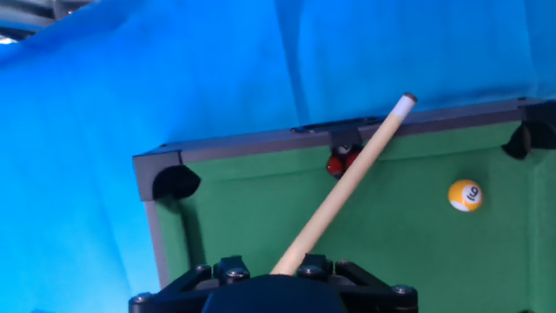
Prompt: Work out how far the pool ball at (466, 196) is from the camera's viewpoint. In millimeters, please.
Response: Maybe 313mm.

Prompt: What's the distance from my viewpoint to the cue stick at (342, 188) in millimeters?
Response: I'd say 308mm.

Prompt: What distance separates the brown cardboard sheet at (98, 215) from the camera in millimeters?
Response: This image doesn't seem to have a brown cardboard sheet in it.

